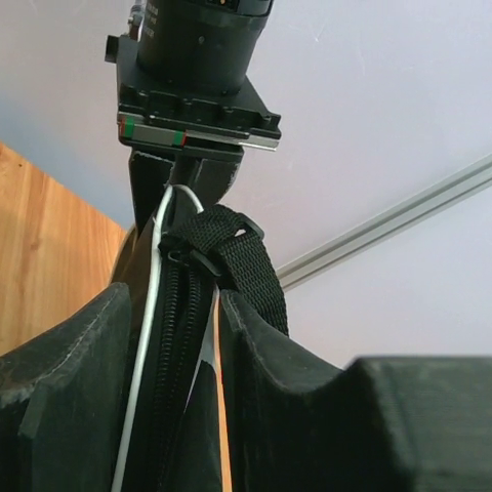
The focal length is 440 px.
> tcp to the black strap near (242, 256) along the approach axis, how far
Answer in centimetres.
0.9 cm
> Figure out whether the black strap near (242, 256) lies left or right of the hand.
right
